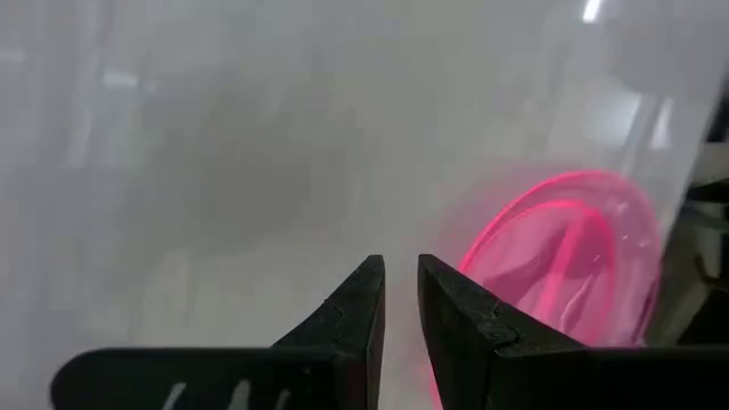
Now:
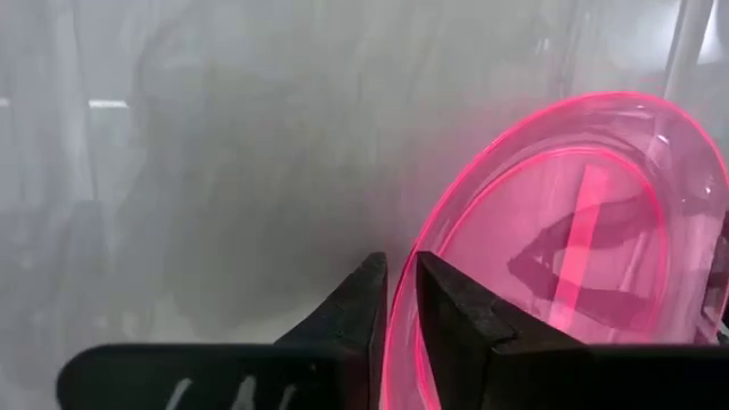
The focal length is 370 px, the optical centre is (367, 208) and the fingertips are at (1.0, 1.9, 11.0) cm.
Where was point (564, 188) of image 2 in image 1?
[552, 229]
